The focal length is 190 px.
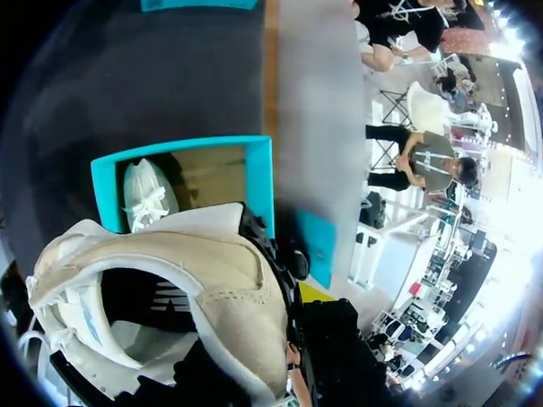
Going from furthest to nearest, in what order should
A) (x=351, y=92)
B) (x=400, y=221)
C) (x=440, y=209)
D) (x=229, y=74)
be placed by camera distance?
1. (x=440, y=209)
2. (x=400, y=221)
3. (x=351, y=92)
4. (x=229, y=74)

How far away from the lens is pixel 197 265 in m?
0.071

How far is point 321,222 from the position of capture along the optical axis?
959mm

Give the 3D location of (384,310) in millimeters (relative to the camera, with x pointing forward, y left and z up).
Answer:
(3480, -2762, -2619)

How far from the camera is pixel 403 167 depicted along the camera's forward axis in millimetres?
1197

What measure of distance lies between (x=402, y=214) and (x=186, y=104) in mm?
2188

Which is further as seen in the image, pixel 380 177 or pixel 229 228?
pixel 380 177

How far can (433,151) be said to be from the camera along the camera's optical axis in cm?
106.6

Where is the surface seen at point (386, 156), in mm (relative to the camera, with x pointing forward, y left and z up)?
(1671, -1189, 510)

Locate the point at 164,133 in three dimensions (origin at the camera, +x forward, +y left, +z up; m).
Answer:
(0.337, 0.229, 0.152)

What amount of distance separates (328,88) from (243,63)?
14.88 inches

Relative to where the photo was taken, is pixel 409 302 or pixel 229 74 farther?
pixel 409 302

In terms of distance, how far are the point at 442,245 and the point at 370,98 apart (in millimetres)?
4110

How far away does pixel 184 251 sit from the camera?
7.7 centimetres

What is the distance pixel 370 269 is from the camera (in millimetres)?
953

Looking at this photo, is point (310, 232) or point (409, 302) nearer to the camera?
point (310, 232)

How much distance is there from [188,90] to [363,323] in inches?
176.49

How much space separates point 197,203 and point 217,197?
0.049 metres

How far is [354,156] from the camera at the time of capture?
609 mm

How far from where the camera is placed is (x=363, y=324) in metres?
3.128

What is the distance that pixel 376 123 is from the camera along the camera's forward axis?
162.4cm

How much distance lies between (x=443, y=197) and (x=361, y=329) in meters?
3.501

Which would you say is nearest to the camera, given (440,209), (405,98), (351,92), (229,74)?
(229,74)
